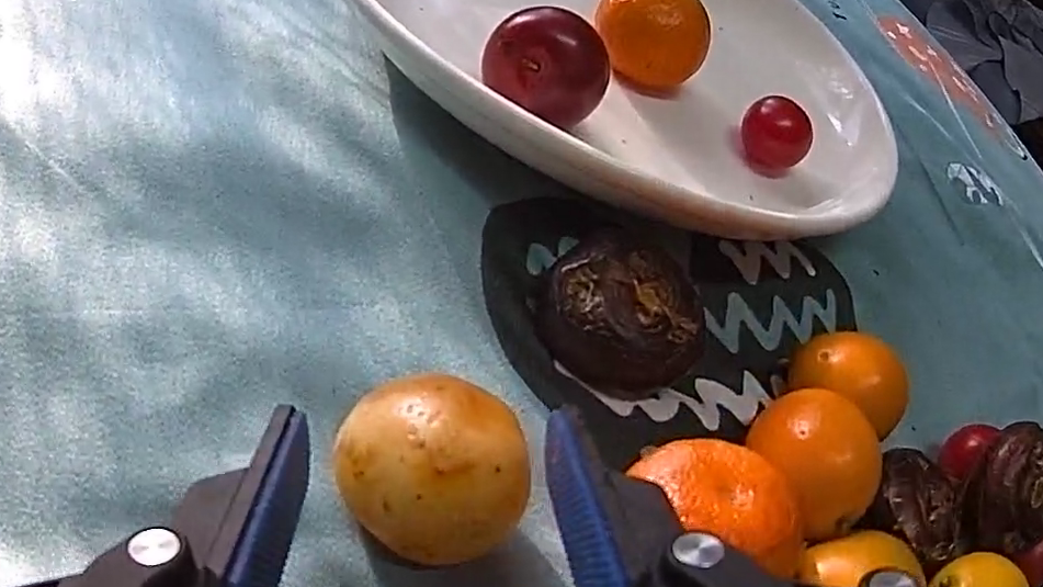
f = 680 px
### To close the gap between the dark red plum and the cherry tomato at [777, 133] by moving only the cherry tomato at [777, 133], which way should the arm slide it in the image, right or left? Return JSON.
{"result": "left"}

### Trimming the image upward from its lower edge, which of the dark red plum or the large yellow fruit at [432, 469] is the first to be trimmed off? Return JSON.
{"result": "the large yellow fruit"}

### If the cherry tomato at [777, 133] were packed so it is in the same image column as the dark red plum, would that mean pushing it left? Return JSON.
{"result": "yes"}

